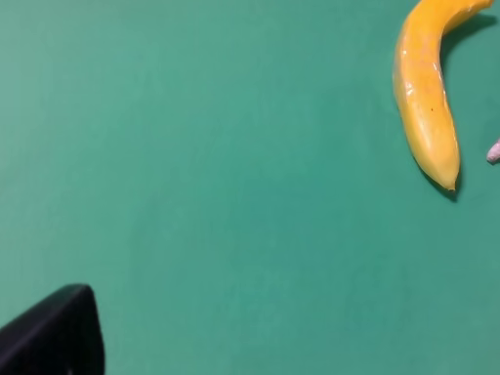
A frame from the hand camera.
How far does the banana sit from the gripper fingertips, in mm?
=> 377 mm
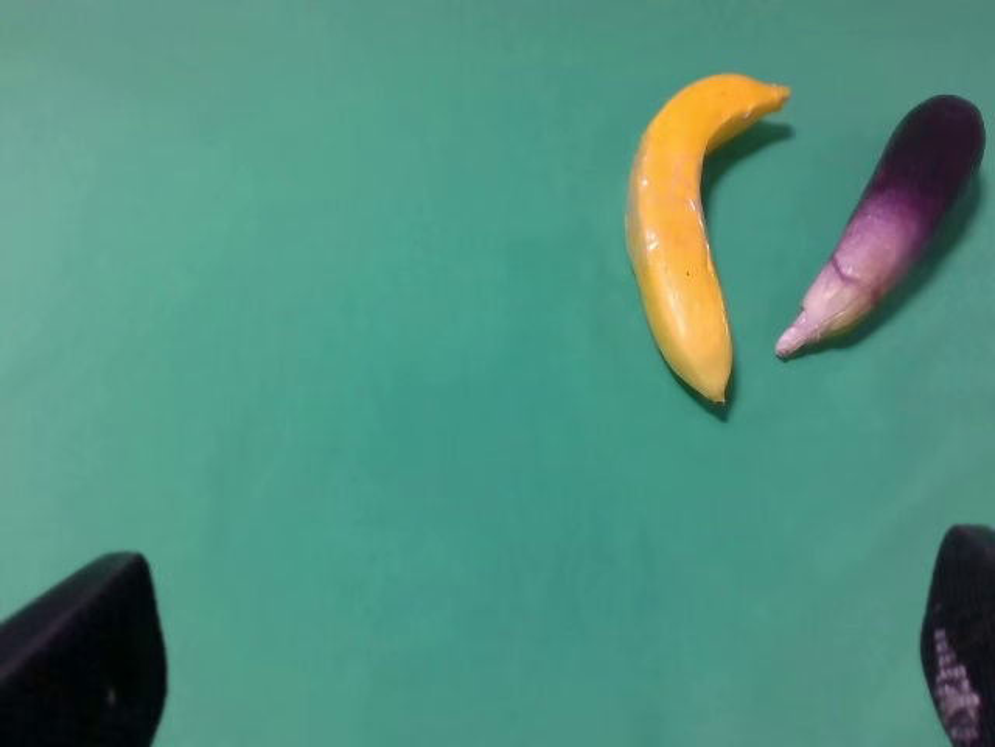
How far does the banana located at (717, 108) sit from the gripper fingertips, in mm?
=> 376 mm
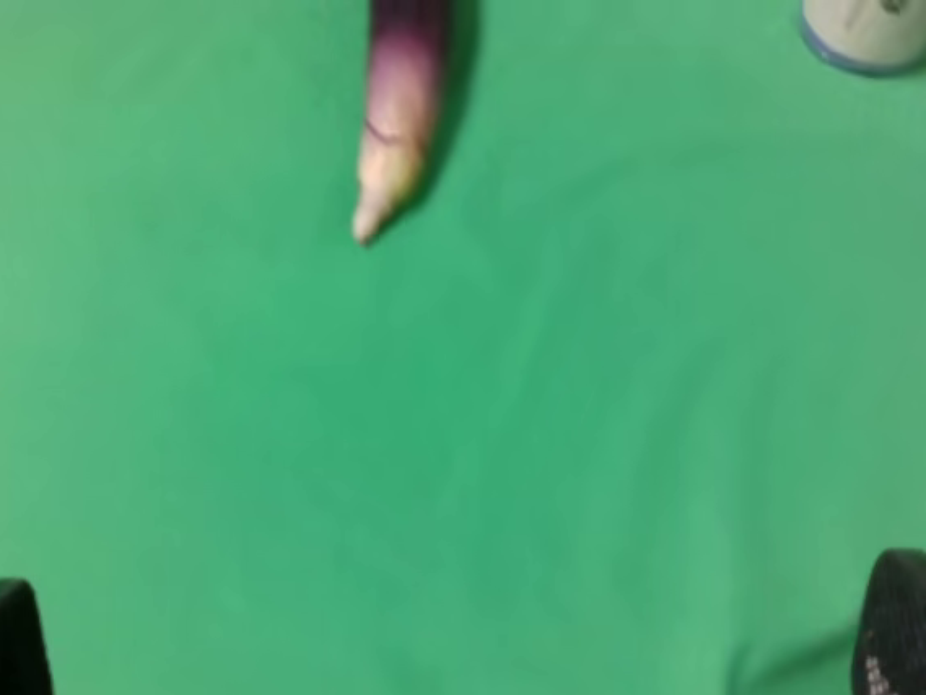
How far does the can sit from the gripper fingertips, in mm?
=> 444 mm
